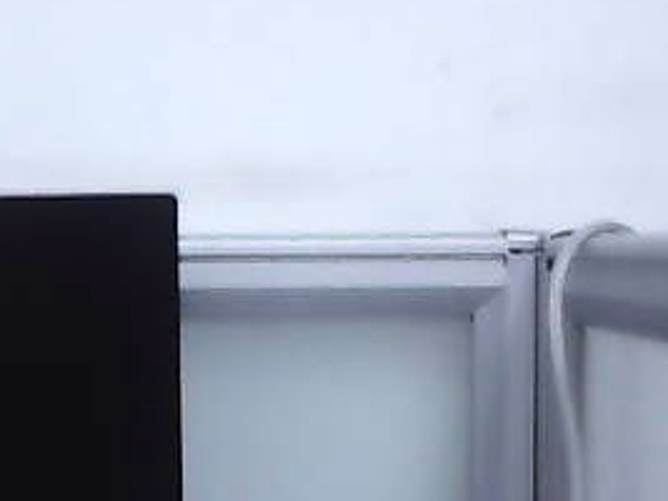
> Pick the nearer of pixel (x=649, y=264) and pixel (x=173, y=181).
pixel (x=649, y=264)
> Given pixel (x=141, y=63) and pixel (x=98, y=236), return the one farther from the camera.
pixel (x=141, y=63)
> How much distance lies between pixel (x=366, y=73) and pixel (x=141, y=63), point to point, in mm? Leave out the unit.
141
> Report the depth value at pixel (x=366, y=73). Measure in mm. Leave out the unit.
726
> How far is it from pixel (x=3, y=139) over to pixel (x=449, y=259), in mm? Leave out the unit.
285
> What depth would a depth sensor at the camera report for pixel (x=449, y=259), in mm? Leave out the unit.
693
